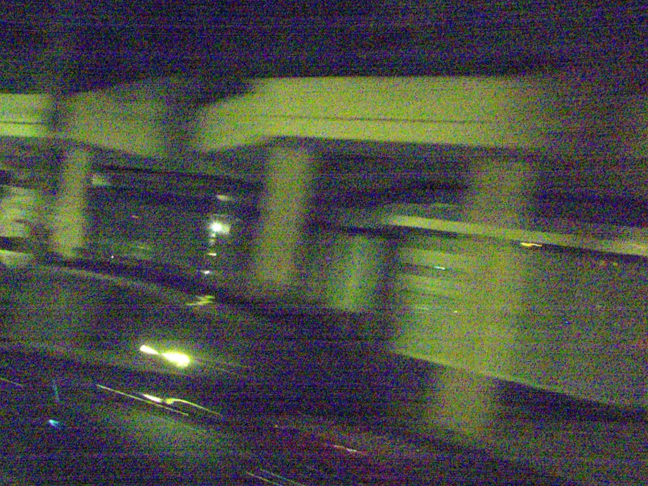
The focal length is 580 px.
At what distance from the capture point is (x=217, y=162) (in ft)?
30.2

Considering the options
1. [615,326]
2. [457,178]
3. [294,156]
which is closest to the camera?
[294,156]

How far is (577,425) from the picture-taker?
681cm

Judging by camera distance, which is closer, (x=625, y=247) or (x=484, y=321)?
(x=484, y=321)

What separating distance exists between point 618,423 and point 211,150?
6.00 meters

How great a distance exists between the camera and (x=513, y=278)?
7.63m

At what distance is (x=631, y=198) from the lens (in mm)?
7042

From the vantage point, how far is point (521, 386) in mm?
7442

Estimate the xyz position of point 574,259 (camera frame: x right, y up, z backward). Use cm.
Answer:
(295, -20, -746)

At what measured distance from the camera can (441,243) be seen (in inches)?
318

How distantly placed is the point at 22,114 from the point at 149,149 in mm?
1958

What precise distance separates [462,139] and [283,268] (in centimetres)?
236

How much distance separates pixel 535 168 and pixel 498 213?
70cm

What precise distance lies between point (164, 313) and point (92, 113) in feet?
22.0

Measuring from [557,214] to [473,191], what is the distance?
3.30 feet

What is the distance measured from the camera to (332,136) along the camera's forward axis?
248 inches

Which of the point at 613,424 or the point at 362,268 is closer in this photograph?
the point at 613,424

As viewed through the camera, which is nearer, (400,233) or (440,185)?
(440,185)

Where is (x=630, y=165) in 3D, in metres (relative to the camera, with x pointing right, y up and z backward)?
(3.06, 0.75, -6.44)

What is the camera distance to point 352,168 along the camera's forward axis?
33.5 ft

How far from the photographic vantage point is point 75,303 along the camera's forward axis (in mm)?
2502

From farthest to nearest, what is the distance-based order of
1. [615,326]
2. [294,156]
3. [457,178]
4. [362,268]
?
[362,268] > [457,178] > [615,326] > [294,156]

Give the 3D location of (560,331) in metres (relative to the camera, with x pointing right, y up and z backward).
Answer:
(2.80, -1.03, -7.46)
